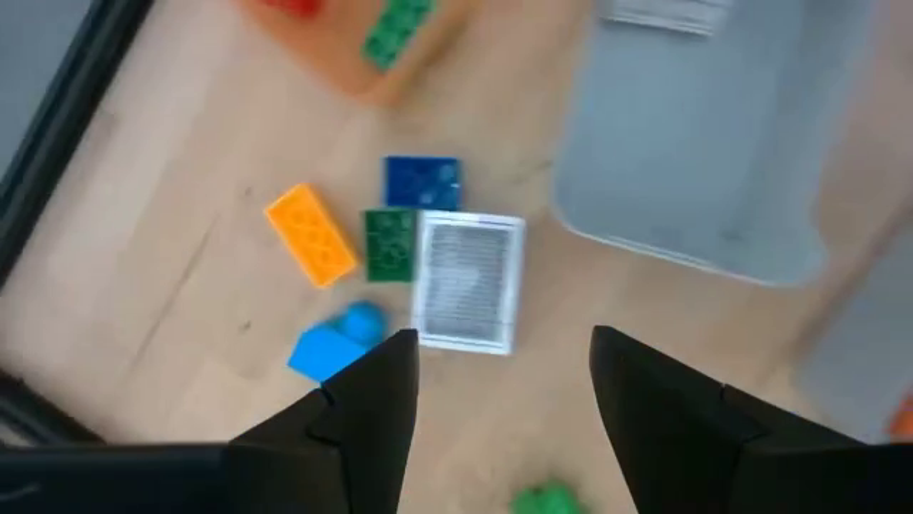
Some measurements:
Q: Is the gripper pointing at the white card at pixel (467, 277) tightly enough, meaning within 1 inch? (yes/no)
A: no
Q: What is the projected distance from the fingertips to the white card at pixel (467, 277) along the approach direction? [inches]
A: Close to 7.2 inches.
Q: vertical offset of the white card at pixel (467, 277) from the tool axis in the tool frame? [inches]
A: Move 2.2 inches down.
